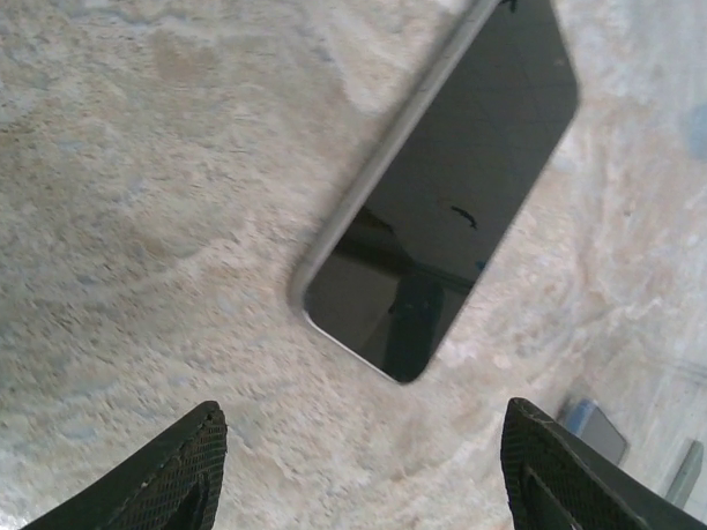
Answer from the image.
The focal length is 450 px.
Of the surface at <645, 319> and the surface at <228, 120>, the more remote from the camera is the surface at <645, 319>.
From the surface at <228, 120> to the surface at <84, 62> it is 3.1 cm.
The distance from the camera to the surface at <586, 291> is 27.2 cm.
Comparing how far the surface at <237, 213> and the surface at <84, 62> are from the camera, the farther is the surface at <237, 213>.
